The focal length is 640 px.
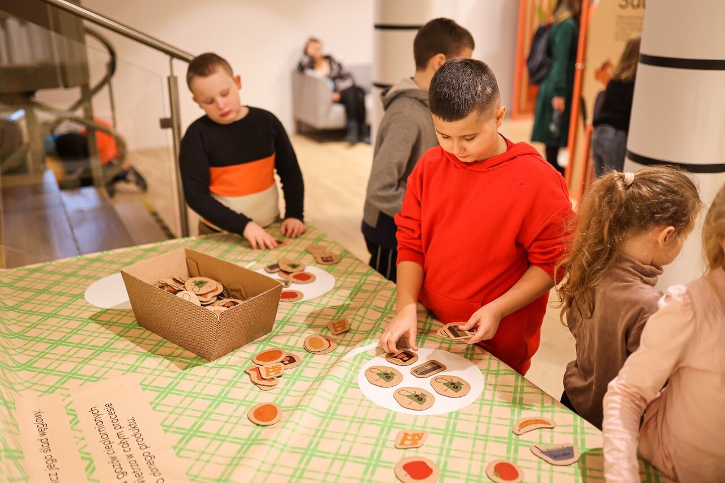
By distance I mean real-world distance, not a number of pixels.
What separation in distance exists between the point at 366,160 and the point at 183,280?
4529 millimetres

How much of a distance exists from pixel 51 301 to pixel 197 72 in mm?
779

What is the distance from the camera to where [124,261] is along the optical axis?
1883mm

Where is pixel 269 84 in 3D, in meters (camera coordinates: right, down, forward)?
(-0.99, -1.68, 6.84)

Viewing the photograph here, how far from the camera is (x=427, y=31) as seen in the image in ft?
6.61

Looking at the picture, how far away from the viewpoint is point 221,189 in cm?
209

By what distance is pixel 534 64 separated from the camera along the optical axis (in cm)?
522

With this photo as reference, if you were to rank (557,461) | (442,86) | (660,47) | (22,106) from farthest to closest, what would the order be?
(22,106) → (660,47) → (442,86) → (557,461)

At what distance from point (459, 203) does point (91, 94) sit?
10.1ft

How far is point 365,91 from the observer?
6754 millimetres

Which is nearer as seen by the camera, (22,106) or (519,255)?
(519,255)

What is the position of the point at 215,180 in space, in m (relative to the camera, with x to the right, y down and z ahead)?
(-0.48, -0.20, 2.09)

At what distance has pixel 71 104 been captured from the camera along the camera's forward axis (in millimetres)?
3842

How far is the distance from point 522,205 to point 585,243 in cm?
22

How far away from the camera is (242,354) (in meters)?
1.38

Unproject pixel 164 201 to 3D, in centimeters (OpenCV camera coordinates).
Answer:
(-111, -22, 358)

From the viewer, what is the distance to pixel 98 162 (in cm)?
410

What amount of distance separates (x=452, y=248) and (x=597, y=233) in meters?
0.38

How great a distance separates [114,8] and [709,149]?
18.1ft

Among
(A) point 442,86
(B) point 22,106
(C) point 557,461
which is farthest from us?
(B) point 22,106

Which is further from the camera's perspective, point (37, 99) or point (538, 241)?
point (37, 99)

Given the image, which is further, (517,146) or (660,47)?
(660,47)

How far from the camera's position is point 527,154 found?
4.60 ft
